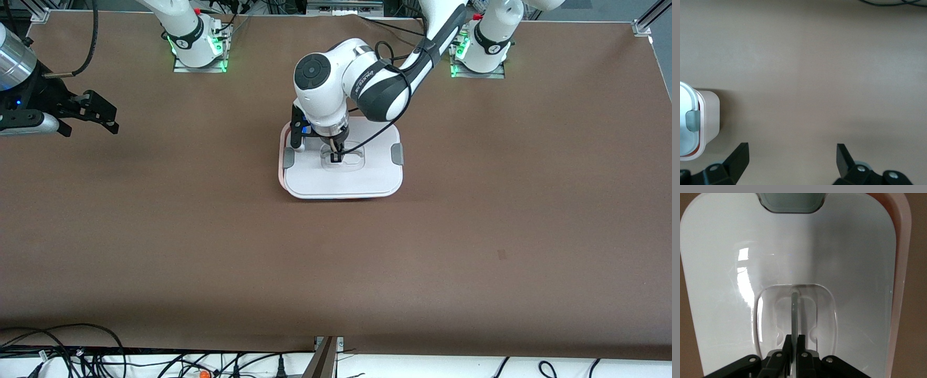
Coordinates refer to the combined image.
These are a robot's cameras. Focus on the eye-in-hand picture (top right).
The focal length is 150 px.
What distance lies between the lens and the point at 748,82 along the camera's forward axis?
0.593m

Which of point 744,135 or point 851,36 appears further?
point 744,135

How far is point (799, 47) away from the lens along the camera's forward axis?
1.897ft

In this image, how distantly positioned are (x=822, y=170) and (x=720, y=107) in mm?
491

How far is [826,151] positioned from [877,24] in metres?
0.540

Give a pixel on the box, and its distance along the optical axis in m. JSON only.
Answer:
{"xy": [709, 111], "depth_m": 0.493}

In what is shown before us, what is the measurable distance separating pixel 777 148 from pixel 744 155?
1.653 ft

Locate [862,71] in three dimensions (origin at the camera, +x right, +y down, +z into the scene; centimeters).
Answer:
(22.6, -8.6, 58.0)

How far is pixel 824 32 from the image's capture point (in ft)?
1.876

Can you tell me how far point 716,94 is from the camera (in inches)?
23.60

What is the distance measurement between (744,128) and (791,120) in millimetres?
194

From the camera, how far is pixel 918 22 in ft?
1.844

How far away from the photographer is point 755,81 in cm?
59.3

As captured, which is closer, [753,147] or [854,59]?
[854,59]

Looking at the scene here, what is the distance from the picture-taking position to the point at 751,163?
0.620 meters

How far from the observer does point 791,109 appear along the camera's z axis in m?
0.598

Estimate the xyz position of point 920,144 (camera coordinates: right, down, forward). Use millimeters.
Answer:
(469, 207, 598)
